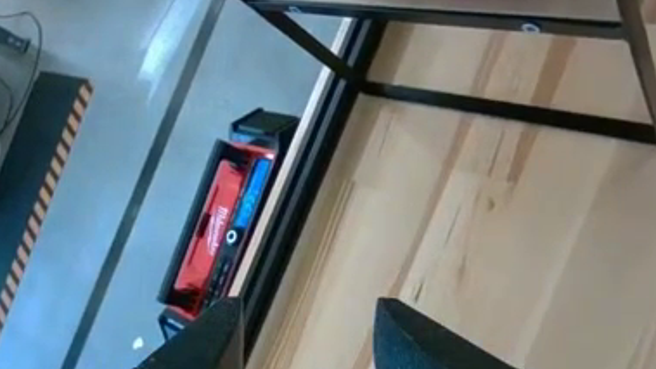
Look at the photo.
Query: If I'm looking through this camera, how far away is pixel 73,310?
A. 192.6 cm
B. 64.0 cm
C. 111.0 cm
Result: A. 192.6 cm
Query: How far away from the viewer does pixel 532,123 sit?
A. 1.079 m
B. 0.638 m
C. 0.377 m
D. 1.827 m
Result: C. 0.377 m
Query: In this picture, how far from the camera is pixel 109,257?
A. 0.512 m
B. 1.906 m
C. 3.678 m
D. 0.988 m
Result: B. 1.906 m
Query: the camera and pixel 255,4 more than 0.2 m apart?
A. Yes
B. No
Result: A. Yes
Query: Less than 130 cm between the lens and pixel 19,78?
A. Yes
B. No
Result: B. No
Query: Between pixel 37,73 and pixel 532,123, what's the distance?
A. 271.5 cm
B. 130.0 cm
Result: A. 271.5 cm
